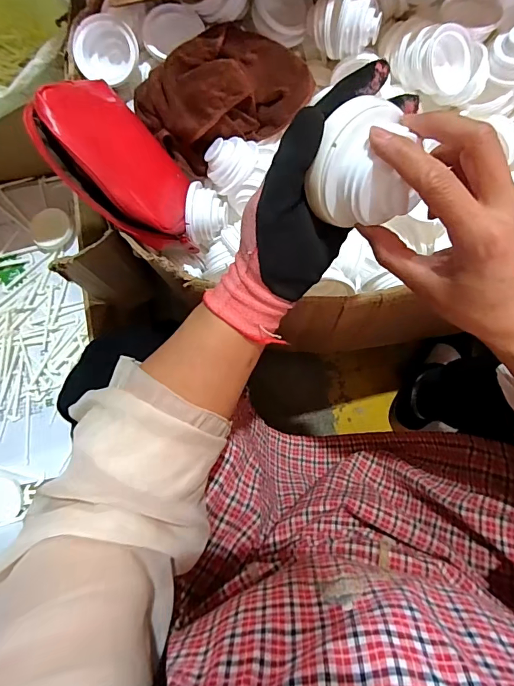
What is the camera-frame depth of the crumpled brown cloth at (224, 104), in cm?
49.5
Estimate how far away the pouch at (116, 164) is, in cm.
45.8
